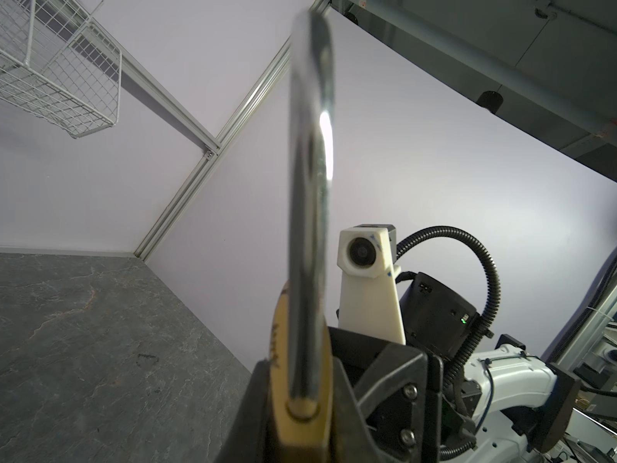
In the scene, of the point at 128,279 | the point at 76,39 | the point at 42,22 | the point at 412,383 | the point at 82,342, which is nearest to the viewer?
the point at 412,383

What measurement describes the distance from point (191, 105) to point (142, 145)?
149 mm

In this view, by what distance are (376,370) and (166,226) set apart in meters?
0.805

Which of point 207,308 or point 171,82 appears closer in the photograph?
point 171,82

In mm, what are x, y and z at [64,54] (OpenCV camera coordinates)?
(-369, -250, 366)

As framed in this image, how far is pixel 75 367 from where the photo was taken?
357 mm

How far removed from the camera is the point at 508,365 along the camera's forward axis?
13.90 inches

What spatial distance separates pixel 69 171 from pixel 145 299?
0.298 meters

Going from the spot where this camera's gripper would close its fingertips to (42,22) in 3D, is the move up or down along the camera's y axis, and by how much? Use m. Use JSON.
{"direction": "up", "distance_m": 0.310}

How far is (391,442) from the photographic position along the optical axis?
0.472 ft

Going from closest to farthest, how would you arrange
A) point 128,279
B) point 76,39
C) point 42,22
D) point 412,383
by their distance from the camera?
point 412,383 < point 42,22 < point 76,39 < point 128,279

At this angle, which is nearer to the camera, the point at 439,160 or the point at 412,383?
the point at 412,383

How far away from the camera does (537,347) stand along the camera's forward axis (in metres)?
0.683

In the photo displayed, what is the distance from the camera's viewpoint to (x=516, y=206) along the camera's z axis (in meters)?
0.721

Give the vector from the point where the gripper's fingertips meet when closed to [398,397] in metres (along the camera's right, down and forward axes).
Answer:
(0.056, 0.036, 0.054)

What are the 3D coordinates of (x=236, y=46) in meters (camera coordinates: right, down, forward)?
(-0.183, -0.439, 0.643)

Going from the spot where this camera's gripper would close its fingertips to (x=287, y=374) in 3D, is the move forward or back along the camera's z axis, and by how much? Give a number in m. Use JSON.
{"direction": "back", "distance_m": 0.036}

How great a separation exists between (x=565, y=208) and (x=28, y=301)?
115.6cm

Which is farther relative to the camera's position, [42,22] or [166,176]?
[166,176]

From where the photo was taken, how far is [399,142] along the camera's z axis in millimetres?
767

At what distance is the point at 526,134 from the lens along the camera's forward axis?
736mm

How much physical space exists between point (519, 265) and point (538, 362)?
1.304 feet

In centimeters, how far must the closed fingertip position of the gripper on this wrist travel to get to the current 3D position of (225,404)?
52.5

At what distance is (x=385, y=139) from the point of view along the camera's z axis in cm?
77.2

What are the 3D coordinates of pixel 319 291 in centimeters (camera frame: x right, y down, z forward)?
(0.2, 1.1, 5.0)

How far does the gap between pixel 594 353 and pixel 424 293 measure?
0.706 m

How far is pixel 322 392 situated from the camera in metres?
0.060
